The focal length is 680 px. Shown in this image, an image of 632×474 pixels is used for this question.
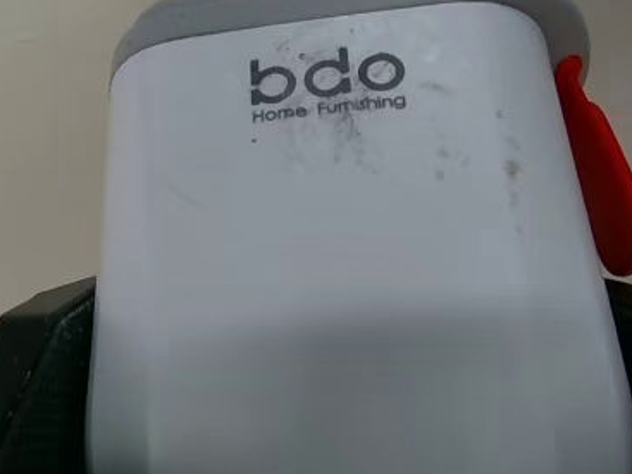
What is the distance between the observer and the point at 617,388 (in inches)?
2.83

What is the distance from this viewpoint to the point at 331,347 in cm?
7.1

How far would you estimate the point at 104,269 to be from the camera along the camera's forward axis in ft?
0.269

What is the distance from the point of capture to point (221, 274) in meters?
0.076

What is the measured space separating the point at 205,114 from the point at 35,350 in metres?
0.035

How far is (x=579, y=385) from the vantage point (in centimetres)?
7.0

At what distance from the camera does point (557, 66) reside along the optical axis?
102 millimetres

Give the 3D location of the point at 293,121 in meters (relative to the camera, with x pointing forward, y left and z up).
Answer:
(0.083, 0.003, 0.014)

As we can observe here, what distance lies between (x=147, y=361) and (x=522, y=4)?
6.7 centimetres

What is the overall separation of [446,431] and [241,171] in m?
0.037

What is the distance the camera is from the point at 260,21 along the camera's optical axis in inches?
3.56

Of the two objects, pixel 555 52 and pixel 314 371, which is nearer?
pixel 314 371

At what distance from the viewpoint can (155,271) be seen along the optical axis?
0.077 m

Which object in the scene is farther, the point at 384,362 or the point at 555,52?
the point at 555,52

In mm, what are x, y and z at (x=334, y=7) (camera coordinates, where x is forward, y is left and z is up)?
(90, -2, 30)

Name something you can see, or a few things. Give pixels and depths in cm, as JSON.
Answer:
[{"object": "soap case", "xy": [357, 343], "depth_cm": 7.1}]

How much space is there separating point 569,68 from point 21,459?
3.48 inches
